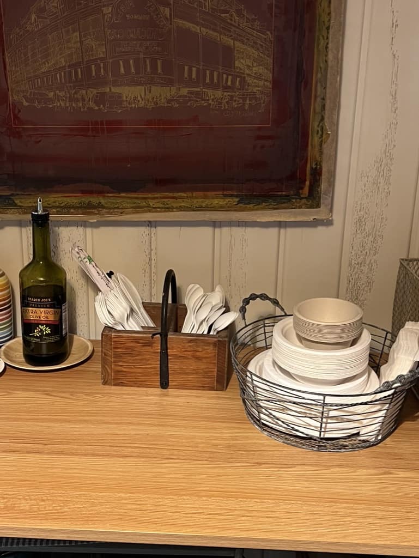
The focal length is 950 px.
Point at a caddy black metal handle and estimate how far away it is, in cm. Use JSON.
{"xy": [164, 325], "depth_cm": 179.6}
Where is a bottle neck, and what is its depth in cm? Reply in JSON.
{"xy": [41, 241], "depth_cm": 187.9}
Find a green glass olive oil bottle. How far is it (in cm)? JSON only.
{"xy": [44, 299], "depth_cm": 186.1}
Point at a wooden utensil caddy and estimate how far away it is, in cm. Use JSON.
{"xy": [165, 351], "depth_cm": 182.1}
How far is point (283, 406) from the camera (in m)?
1.703
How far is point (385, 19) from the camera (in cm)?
185.2
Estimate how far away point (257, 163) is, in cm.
191.4
